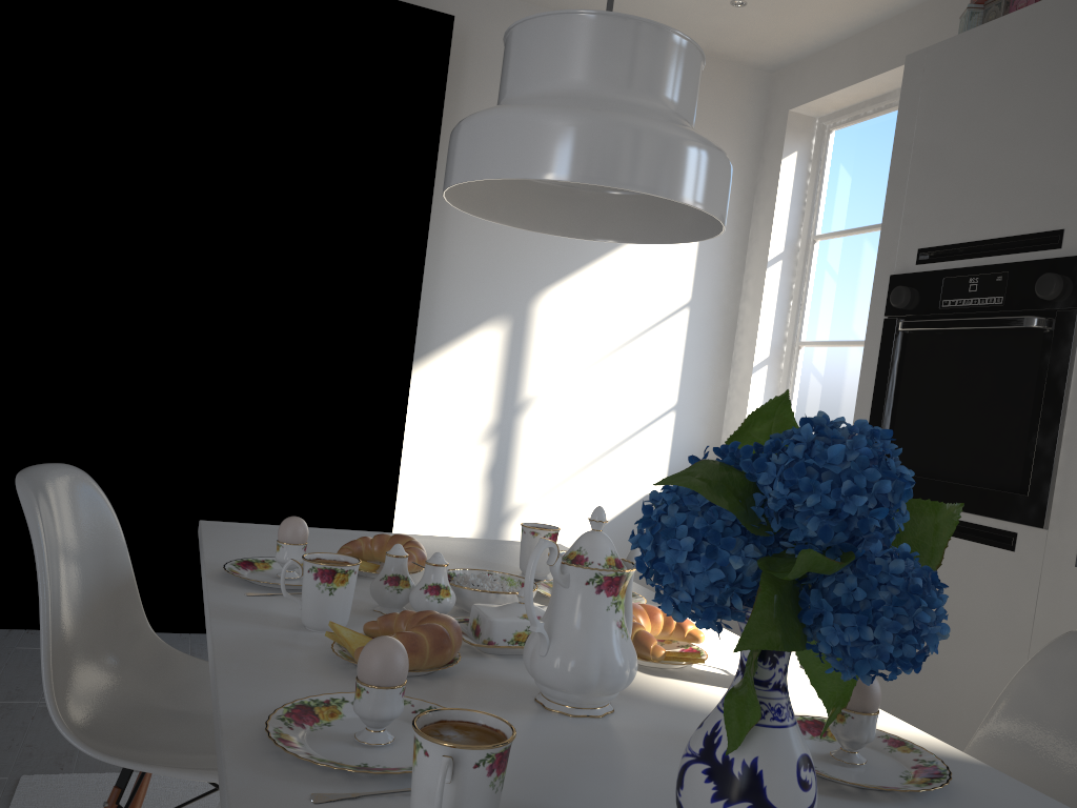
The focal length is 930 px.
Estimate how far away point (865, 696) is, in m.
0.96
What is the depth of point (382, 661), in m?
0.85
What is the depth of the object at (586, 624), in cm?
105.7
